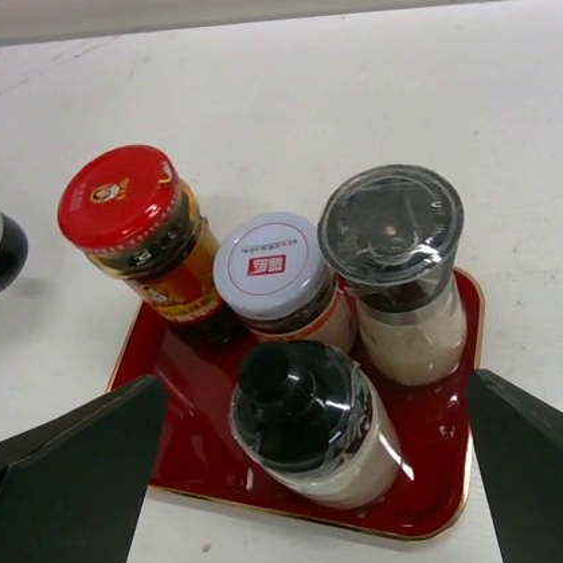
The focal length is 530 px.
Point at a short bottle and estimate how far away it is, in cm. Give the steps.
Pixel: (309, 419)
Endpoints: (270, 475), (362, 371)
Size in pixels = sqrt((362 - 270)^2 + (475 - 371)^2) = 139 px
Actual size ≈ 5.8 cm
Depth = focal length * actual size / size in pixels = 530 * 5.8 / 139 = 22.1 cm
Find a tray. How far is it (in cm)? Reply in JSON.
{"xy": [202, 462], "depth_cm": 33.5}
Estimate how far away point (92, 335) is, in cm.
40.5
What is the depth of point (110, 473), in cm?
11.3
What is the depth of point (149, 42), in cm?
57.4
